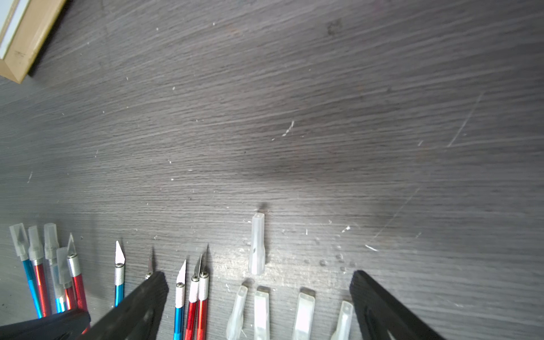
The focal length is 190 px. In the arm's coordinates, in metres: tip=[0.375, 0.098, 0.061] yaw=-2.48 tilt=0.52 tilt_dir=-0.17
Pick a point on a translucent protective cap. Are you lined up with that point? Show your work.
Translucent protective cap: pixel (257, 254)
Going straight down, the gripper lands at: (288, 239)
Gap right in the picture ~ -0.020 m
Gap up in the picture ~ -0.010 m
Picture right, in the arm's axes = (cos(yaw), sin(yaw)) = (cos(-2.48), sin(-2.48)) = (-0.789, -0.614)
Picture up, in the arm's axes = (-sin(yaw), cos(yaw)) = (0.614, -0.789)
Move = gap right * picture right + gap up * picture up = -0.020 * (-0.789, -0.614) + (-0.010) * (0.614, -0.789) = (0.010, 0.020) m
Target = tip + move = (0.375, 0.098) + (0.010, 0.020) = (0.385, 0.118) m
Length of the move = sqrt(0.010**2 + 0.020**2) = 0.022 m
Lined up (within 0.02 m)? 0.022 >= 0.02, so no
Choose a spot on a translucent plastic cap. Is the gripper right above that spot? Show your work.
Translucent plastic cap: pixel (65, 279)
Going straight down, the gripper lands at: (288, 239)
Gap right in the picture ~ -0.270 m
Gap up in the picture ~ -0.084 m
Picture right, in the arm's axes = (cos(yaw), sin(yaw)) = (cos(-2.48), sin(-2.48)) = (-0.789, -0.614)
Picture up, in the arm's axes = (-sin(yaw), cos(yaw)) = (0.614, -0.789)
Move = gap right * picture right + gap up * picture up = -0.270 * (-0.789, -0.614) + (-0.084) * (0.614, -0.789) = (0.161, 0.232) m
Target = tip + move = (0.375, 0.098) + (0.161, 0.232) = (0.536, 0.330) m
Length of the move = sqrt(0.161**2 + 0.232**2) = 0.282 m
Lined up (within 0.02 m)? 0.282 >= 0.02, so no
